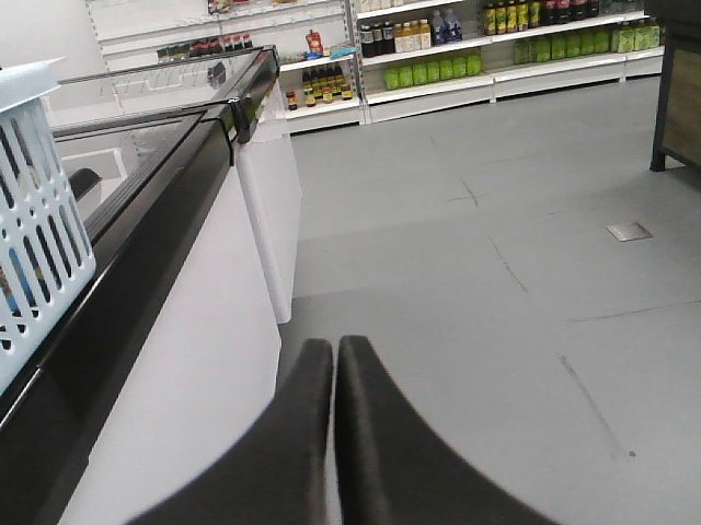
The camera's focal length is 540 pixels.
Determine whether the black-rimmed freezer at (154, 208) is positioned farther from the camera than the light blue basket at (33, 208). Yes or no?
yes
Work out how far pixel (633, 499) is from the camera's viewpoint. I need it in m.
1.081 m
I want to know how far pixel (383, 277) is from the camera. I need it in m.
1.995 m
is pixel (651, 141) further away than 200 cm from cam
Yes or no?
yes
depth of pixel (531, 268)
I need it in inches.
74.4 in
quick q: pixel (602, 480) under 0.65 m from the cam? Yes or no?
no
